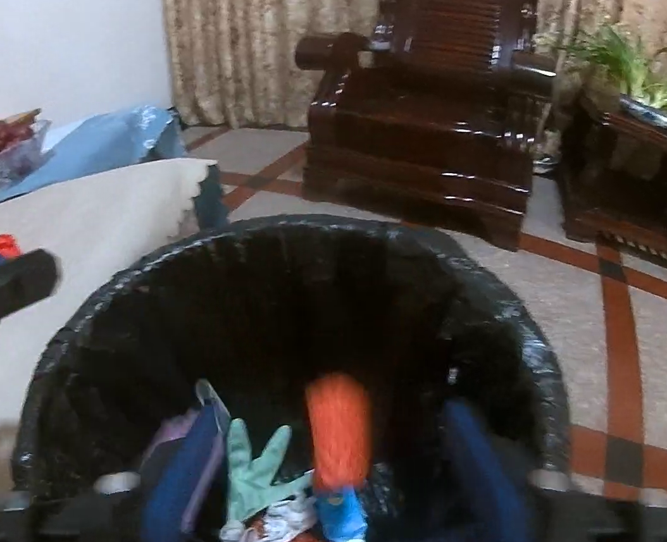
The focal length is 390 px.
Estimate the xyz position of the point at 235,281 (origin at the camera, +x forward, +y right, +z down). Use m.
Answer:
(0.325, -0.084, 0.008)

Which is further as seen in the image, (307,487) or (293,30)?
(293,30)

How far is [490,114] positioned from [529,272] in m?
0.620

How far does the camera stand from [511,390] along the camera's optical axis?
0.682 feet

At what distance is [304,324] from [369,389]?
0.289ft

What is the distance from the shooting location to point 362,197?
1445 millimetres

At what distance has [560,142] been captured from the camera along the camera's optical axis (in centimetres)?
152.0

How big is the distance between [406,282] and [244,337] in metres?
0.159

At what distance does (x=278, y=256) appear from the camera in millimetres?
323

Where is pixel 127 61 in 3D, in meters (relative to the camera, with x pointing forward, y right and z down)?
(1.955, -1.292, -1.355)

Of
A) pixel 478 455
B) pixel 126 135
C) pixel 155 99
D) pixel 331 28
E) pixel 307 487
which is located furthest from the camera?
pixel 155 99

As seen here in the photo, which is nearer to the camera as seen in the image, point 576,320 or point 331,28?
point 576,320

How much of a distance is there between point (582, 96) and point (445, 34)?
0.631m

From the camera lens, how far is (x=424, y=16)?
4.644 ft

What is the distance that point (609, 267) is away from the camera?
110.0 centimetres

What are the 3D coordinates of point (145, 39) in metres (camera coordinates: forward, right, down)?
(2.017, -1.228, -1.555)

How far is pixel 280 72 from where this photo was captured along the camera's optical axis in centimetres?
207.7

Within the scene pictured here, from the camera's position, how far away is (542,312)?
0.952 metres

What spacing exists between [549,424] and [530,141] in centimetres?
105.0

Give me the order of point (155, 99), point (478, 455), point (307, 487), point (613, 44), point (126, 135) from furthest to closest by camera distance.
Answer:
point (155, 99)
point (613, 44)
point (126, 135)
point (307, 487)
point (478, 455)

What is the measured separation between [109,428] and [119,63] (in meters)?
2.476

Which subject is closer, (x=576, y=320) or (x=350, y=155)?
(x=576, y=320)

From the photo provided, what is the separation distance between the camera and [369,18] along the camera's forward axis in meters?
1.679
